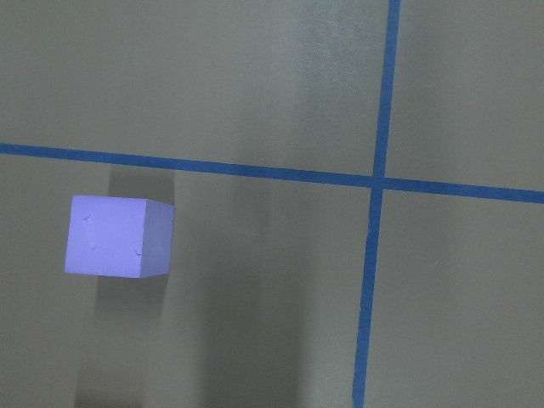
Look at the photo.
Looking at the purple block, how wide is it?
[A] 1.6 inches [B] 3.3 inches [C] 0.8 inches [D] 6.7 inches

[B] 3.3 inches

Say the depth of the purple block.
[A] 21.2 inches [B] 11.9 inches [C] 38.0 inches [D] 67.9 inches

[B] 11.9 inches

